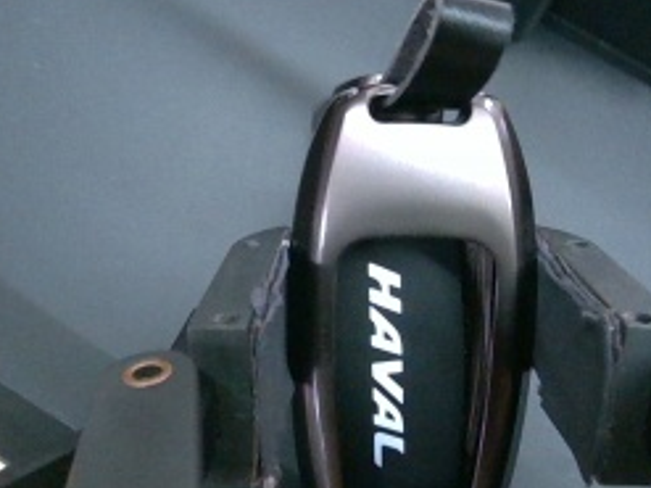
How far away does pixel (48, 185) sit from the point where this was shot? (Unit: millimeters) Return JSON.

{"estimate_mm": 142}

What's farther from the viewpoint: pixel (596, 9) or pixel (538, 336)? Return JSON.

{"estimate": "pixel (596, 9)"}

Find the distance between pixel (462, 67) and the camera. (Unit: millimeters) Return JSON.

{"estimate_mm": 81}

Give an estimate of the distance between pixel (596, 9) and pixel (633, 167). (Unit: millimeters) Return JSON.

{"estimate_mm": 41}

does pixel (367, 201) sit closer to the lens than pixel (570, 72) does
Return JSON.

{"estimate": true}

